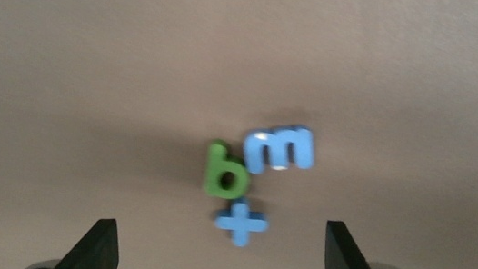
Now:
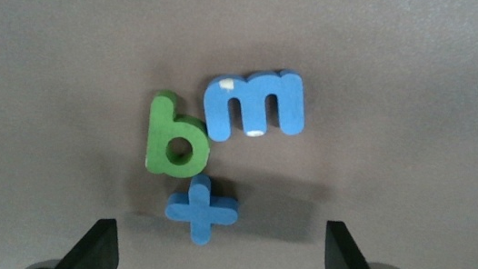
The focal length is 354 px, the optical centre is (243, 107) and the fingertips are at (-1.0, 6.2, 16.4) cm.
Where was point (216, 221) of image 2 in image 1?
[252, 229]
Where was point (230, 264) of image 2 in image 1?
[261, 261]
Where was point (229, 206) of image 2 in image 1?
[261, 218]
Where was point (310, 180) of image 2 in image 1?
[319, 200]
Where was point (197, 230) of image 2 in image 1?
[238, 235]
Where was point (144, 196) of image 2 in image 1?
[202, 212]
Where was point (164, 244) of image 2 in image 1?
[213, 246]
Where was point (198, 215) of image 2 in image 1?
[239, 225]
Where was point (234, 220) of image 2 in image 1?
[265, 228]
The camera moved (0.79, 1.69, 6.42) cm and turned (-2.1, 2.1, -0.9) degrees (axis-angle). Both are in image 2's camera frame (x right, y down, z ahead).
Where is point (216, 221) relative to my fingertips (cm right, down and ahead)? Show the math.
Same point in image 1: (252, 229)
Lens distortion: small
With the camera's turn undone = (252, 229) rotated by (2.1, -2.1, 0.9) degrees = (237, 215)
Disparity in x = 237 - 216 = 21 px
Pixels from centre = 237 - 243 = -6 px
Depth = (focal length * move right - pixels from centre * move ahead) / disparity = (354 * 0.79 - (-6) * 6.42) / 21 = (279.66 - (-38.52)) / 21 = 318.18 / 21 = 15.2 cm
Right of the camera = (x - centre x) * depth / focal length = (216 - 243) * 15.2 / 354 = -1.2 cm
Down from the camera = (y - centre y) * depth / focal length = (221 - 107) * 15.2 / 354 = 4.9 cm
From the fingertips = (right, down, depth) - fingertips = (-1.2, 4.9, 15.2) - (-1.0, 6.2, 16.4) = (-0.2, -1.3, -1.2) cm
Would the fingertips close on that exact spot? maybe
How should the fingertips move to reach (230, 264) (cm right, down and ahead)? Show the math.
Same point in image 1: (261, 261)
Lens distortion: small
With the camera's turn undone = (261, 261) rotated by (2.1, -2.1, 0.9) degrees = (246, 246)
Disparity in y = 246 - 264 = -18 px
Pixels from centre = 246 - 107 = 139 px
Depth = (focal length * move down - pixels from centre * move ahead) / disparity = (354 * 1.69 - 139 * 6.42) / (-18) = (598.26 - 892.38) / (-18) = -294.12 / (-18) = 16.3 cm
Right of the camera = (x - centre x) * depth / focal length = (230 - 243) * 16.3 / 354 = -0.6 cm
Down from the camera = (y - centre y) * depth / focal length = (264 - 107) * 16.3 / 354 = 7.2 cm
From the fingertips = (right, down, depth) - fingertips = (-0.6, 7.2, 16.3) - (-1.0, 6.2, 16.4) = (0.4, 1.0, -0.1) cm
Would the fingertips close on that exact spot? maybe
